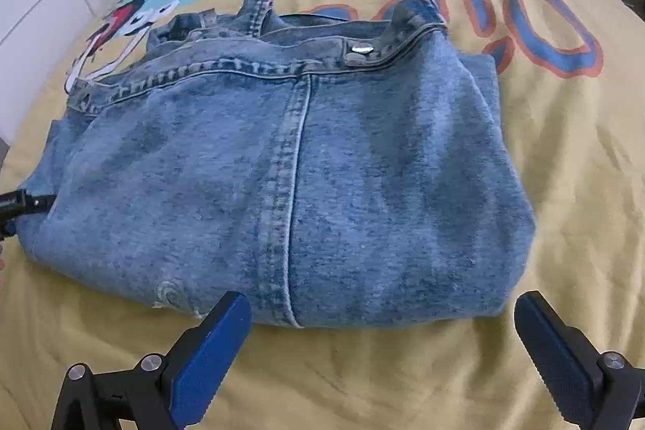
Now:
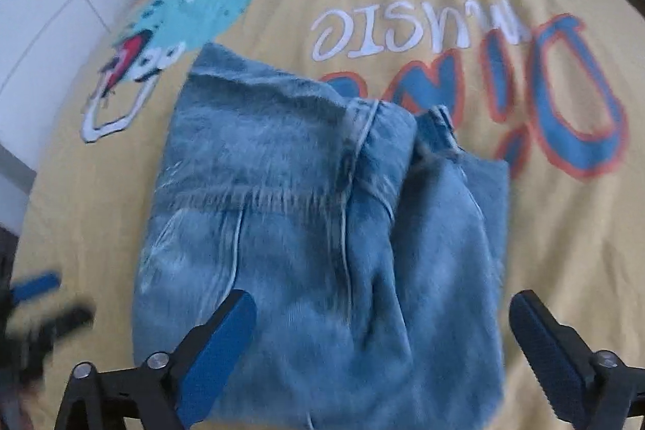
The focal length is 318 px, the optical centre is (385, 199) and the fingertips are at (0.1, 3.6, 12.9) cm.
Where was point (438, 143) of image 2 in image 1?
[429, 17]
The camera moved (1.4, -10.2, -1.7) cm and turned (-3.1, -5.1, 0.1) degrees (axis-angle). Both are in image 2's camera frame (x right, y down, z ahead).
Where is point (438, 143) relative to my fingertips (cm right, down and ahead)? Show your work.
Match in image 1: (429, 17)
Lens distortion: too large to triangulate
Depth ~ 20.5 cm
Right of the camera = (x - centre x) * depth / focal length = (438 - 385) * 20.5 / 318 = 3.4 cm
Down from the camera = (y - centre y) * depth / focal length = (143 - 199) * 20.5 / 318 = -3.6 cm
Offset = (right, down, depth) - fingertips = (3.4, -3.6, 20.5) - (0.1, 3.6, 12.9) = (3.3, -7.2, 7.6) cm
Would the fingertips close on that exact spot? no
